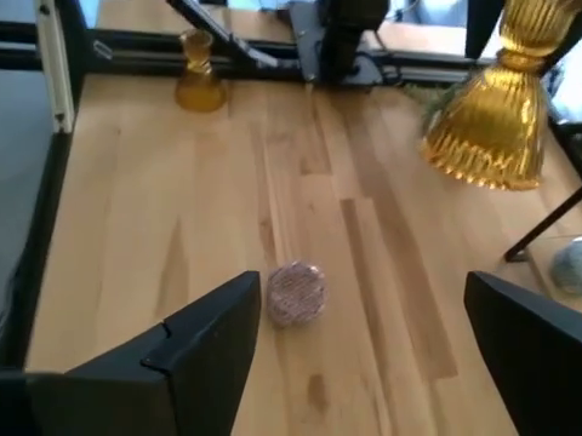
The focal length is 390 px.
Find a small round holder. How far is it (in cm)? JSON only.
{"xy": [296, 292], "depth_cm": 38.5}
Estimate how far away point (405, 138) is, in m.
0.590
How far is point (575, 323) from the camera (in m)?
0.073
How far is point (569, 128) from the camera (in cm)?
64.9
